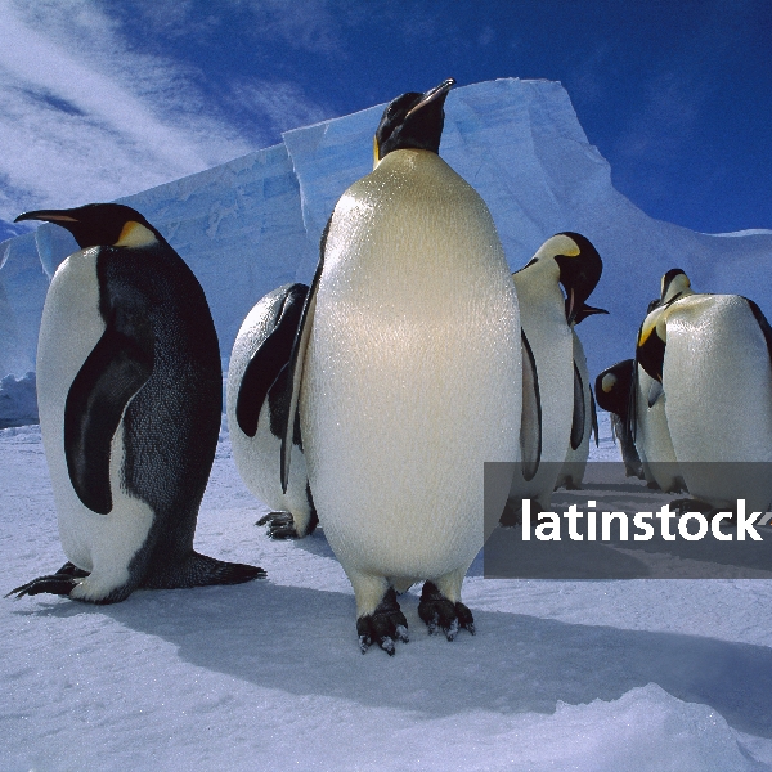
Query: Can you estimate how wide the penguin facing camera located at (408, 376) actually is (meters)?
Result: About 0.43 m.
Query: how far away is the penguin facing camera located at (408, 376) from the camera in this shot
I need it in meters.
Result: The camera is 1.45 m from the penguin facing camera located at (408, 376).
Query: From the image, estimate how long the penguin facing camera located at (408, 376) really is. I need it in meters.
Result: Around 1.05 m long.
